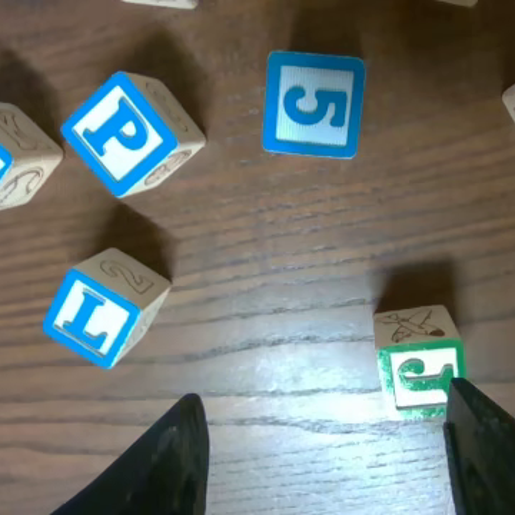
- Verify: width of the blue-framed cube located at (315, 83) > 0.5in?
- yes
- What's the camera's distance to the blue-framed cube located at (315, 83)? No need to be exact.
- ~6in
